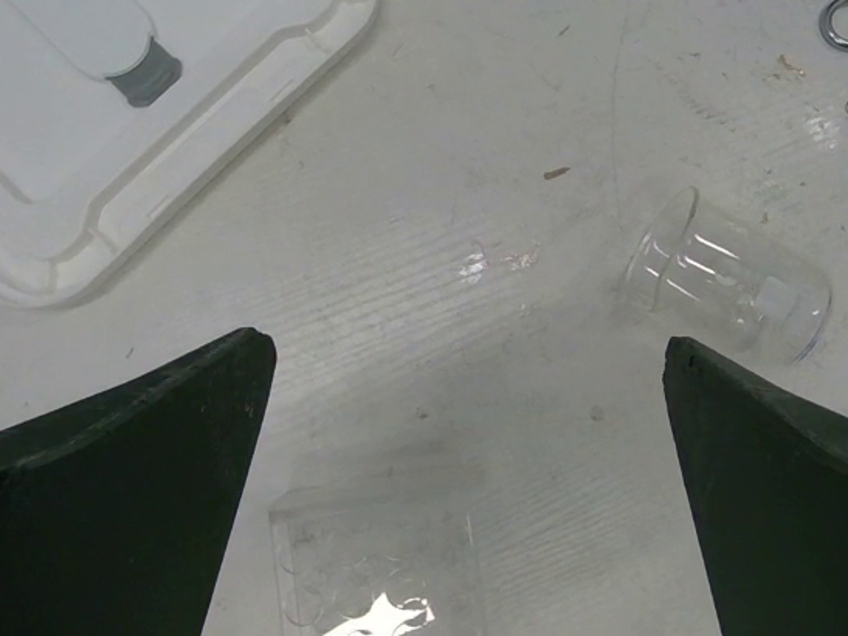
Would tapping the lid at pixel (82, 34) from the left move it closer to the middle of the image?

yes

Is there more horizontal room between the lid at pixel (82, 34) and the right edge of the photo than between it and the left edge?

yes

